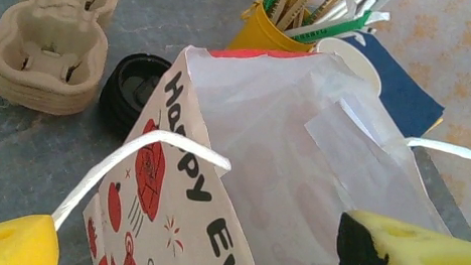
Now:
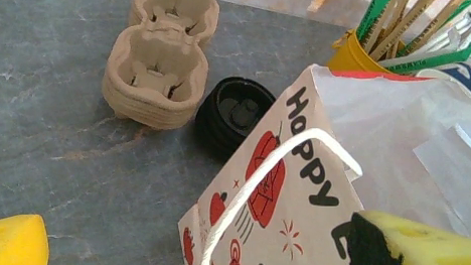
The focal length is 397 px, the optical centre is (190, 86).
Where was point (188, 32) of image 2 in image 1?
[88, 7]
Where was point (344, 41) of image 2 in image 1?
[252, 12]
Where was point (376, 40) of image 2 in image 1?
[283, 10]
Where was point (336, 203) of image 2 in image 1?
[209, 198]
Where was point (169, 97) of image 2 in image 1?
[67, 79]
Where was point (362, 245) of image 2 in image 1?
on the gripper
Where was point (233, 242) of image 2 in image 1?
[127, 235]
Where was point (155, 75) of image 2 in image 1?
[51, 55]
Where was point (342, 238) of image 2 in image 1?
[216, 235]
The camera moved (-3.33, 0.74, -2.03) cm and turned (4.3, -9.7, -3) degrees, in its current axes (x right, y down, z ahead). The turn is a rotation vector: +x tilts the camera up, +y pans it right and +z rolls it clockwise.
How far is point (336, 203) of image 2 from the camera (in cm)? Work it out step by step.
Same point in image 1: (209, 198)
Lens distortion: small
Without the rotation = (209, 198) rotated by (-4.3, 9.7, 3) degrees = (272, 237)
Disparity in x = 272 - 336 = -64 px
Pixels from centre = 272 - 190 = 82 px
Depth = (focal length · move right - pixels from centre · move ahead) / disparity = (397 · (-3.33) - 82 · (-2.03)) / (-64) = (-1322.01 - (-166.46)) / (-64) = -1155.55 / (-64) = 18.1 cm
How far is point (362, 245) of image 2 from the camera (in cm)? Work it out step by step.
Same point in image 1: it moves with the camera, so can't triangulate
Depth ≈ 8.5 cm
